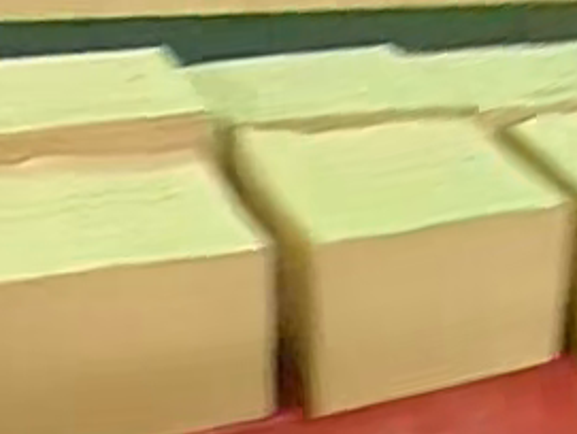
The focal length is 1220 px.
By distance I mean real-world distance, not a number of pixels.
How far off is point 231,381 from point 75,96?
21.8 centimetres

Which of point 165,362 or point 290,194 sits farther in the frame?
point 290,194

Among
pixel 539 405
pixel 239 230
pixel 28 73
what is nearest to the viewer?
pixel 239 230

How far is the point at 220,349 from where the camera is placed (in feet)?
2.21

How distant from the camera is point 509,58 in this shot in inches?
34.78

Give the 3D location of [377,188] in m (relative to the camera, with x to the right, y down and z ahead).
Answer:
(0.056, -0.018, 0.770)

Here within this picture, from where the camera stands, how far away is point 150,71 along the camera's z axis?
30.75 inches

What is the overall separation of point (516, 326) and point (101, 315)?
0.24 meters

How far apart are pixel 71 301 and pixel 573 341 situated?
30.8cm

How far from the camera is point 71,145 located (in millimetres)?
693

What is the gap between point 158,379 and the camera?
2.194 ft

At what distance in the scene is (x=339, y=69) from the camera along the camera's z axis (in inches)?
32.83

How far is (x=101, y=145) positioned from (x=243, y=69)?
0.15 m

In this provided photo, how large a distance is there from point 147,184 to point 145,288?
0.08 meters

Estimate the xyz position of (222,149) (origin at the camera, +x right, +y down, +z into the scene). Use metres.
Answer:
(-0.037, -0.038, 0.697)

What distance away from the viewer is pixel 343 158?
2.486 feet

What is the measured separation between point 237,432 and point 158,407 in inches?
1.83

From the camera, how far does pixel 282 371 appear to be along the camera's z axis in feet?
2.30

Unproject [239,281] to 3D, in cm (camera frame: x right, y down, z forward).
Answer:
(-2.6, 3.4, 64.7)

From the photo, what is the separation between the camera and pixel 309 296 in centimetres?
66.7

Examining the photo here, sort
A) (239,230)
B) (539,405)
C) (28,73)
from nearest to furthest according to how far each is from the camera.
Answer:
(239,230)
(539,405)
(28,73)

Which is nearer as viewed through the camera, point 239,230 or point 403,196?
point 239,230

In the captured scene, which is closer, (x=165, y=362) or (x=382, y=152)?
(x=165, y=362)
